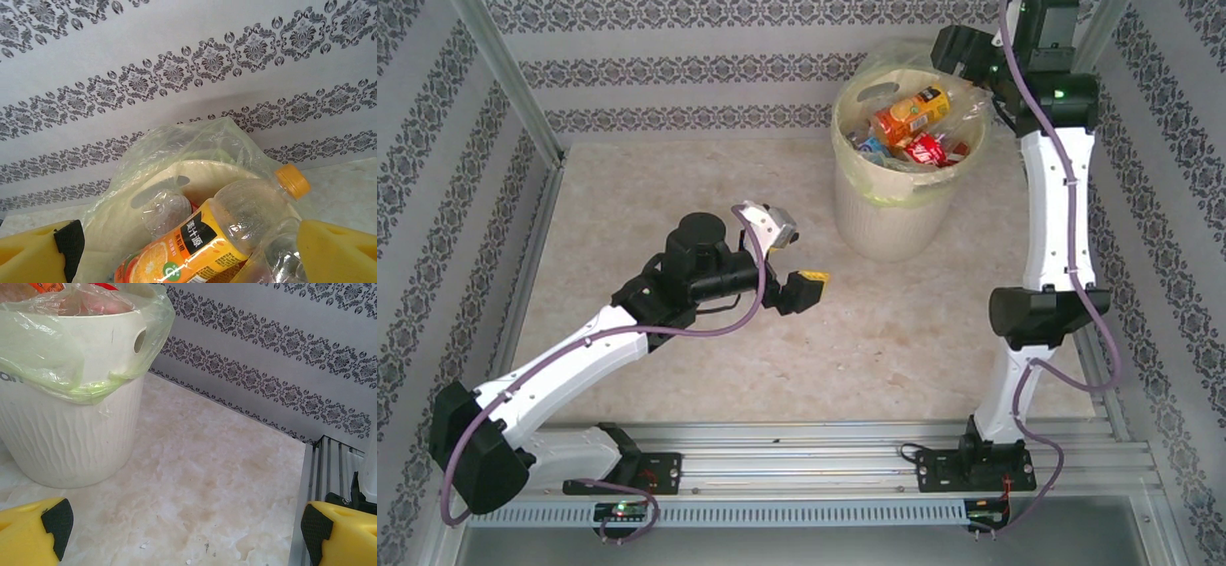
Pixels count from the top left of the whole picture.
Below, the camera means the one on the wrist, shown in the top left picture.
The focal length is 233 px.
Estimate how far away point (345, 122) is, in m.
0.417
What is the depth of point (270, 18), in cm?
28.2
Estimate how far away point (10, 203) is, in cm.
70.4
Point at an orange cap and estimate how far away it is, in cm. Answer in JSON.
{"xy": [292, 180], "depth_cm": 20.9}
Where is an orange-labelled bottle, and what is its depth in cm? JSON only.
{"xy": [223, 236], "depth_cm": 18.7}
